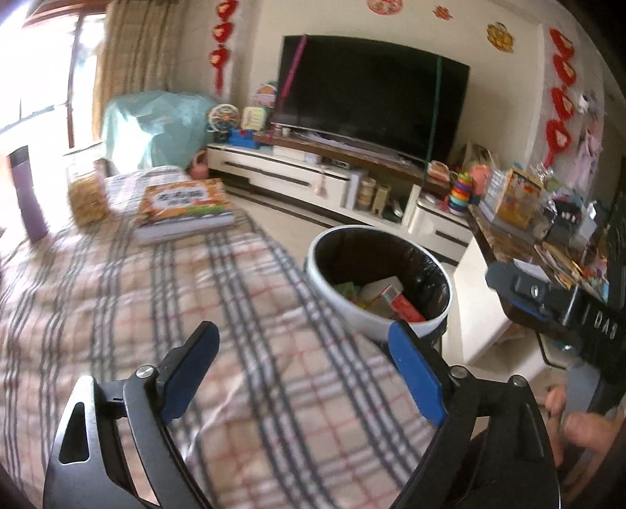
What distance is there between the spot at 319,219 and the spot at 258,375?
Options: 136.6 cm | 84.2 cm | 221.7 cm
136.6 cm
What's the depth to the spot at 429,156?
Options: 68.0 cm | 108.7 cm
108.7 cm
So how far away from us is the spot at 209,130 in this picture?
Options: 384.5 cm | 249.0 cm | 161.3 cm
161.3 cm
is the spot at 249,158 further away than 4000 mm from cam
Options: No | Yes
No
